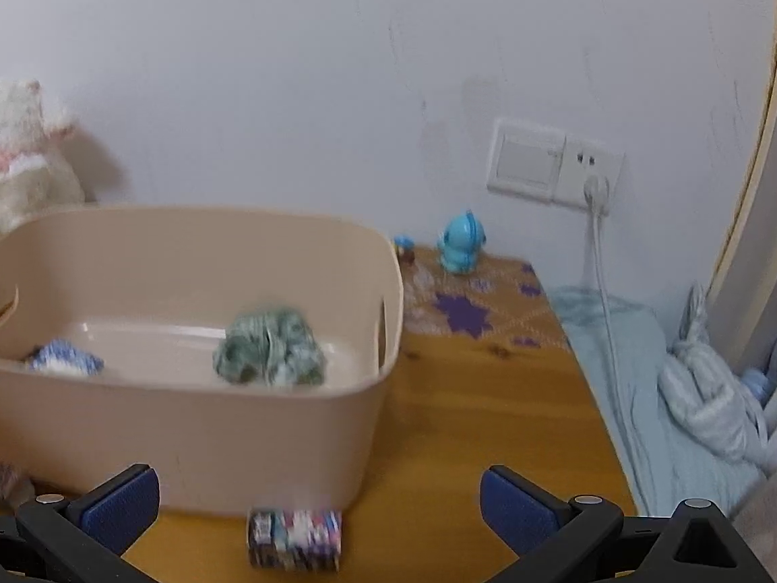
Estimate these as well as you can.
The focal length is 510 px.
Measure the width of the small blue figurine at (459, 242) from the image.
4.6 cm
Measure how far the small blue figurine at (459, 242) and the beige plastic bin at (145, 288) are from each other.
34.3 cm
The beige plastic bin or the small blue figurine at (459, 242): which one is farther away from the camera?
the small blue figurine
